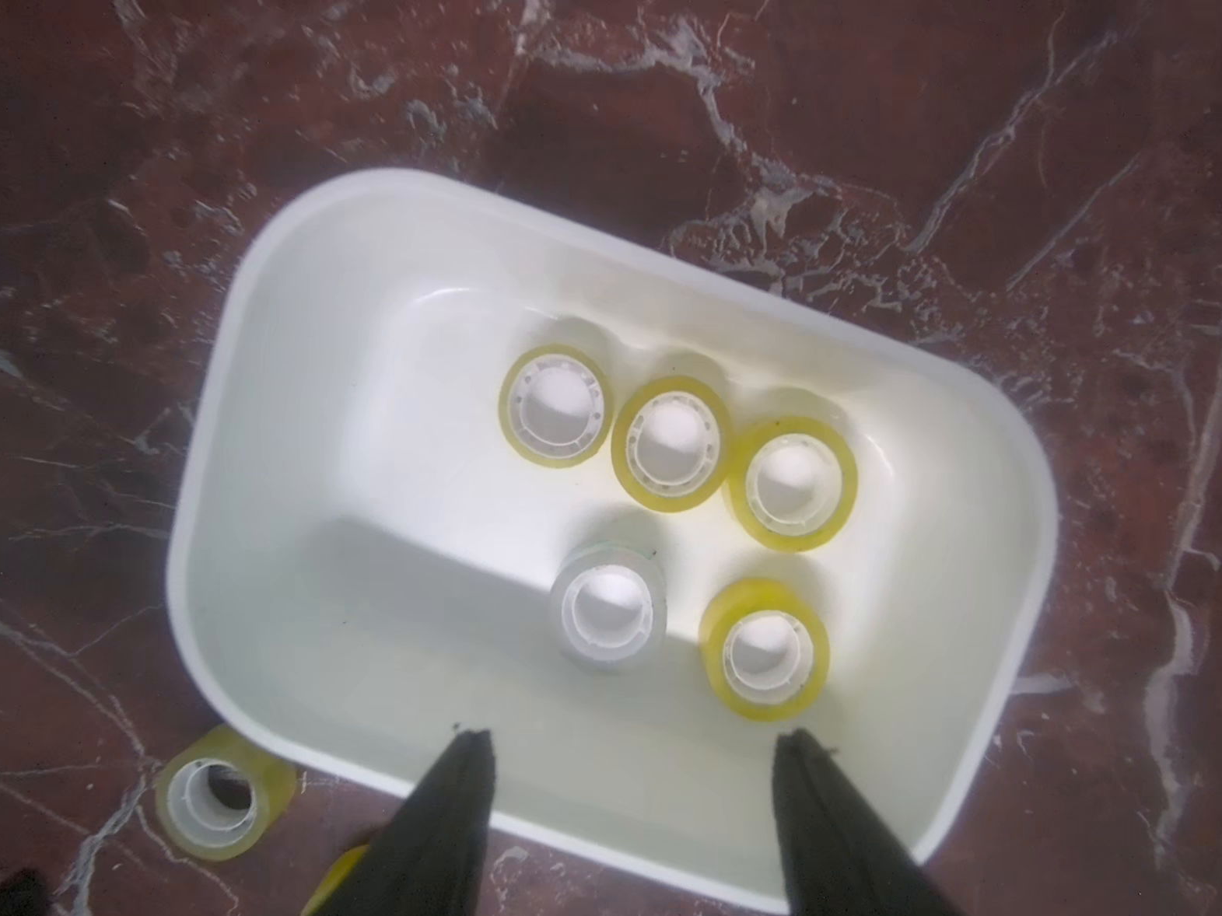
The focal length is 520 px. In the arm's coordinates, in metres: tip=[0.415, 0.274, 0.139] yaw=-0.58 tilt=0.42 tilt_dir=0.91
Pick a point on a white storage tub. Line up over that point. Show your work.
White storage tub: pixel (371, 539)
Where the gripper would land: (623, 578)
Gap right in the picture ≈ -0.103 m
Gap up in the picture ≈ 0.015 m
Picture right, in the arm's axes = (cos(yaw), sin(yaw)) = (cos(-0.58), sin(-0.58)) = (0.836, -0.548)
Picture up, in the arm's axes = (-sin(yaw), cos(yaw)) = (0.548, 0.836)
Move = gap right × picture right + gap up × picture up = -0.103 × (0.836, -0.548) + 0.015 × (0.548, 0.836) = (-0.078, 0.069) m
Goal = tip + move = (0.415, 0.274) + (-0.078, 0.069) = (0.337, 0.343) m
Distance to move = √((-0.078)² + 0.069²) = 0.104 m
Lined up before the move (within 0.02 m)? 0.104 ≥ 0.02, so no
